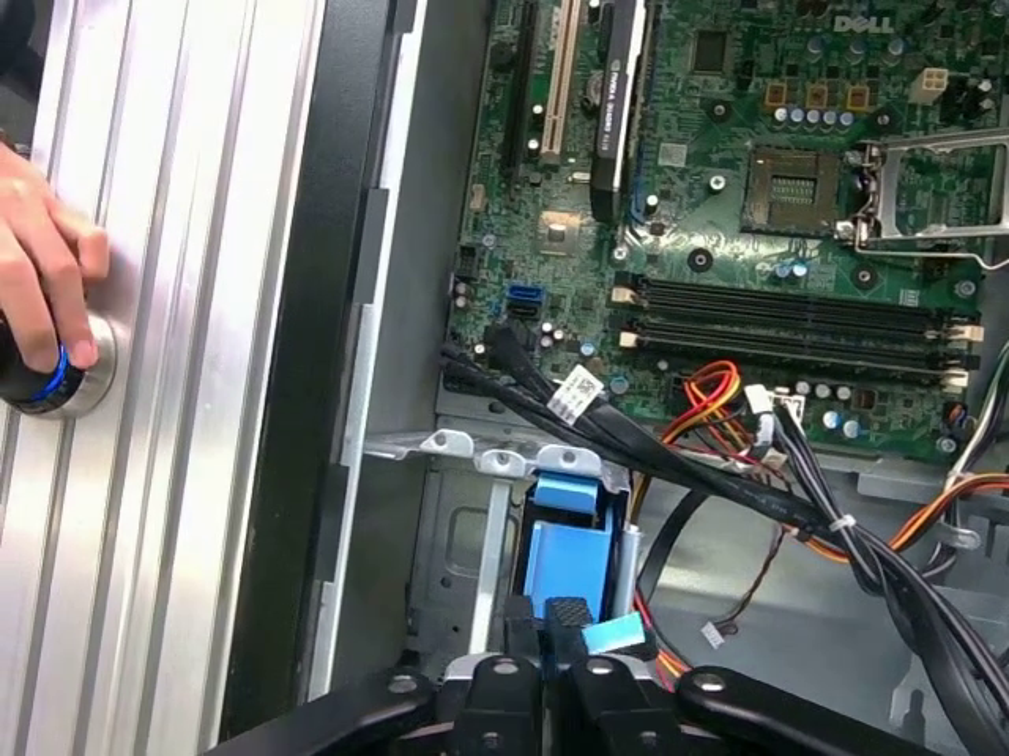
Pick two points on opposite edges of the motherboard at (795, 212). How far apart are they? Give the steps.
Actual span ≈ 23.7 cm
Edges: (472, 176), (997, 236)
Apparent span = √((997 − 472)² + (236 − 176)²) = 528 px
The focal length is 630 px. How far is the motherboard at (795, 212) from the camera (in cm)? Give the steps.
Distance from the camera = focal length × actual span ÷ apparent span = 630 × 23.7 ÷ 528 = 28.3 cm
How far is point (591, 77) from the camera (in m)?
0.311
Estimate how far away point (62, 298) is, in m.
0.330
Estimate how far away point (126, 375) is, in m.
0.373
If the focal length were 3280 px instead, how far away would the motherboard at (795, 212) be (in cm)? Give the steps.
Distance from the camera = focal length × actual span ÷ apparent span = 3280 × 23.7 ÷ 528 = 147.2 cm
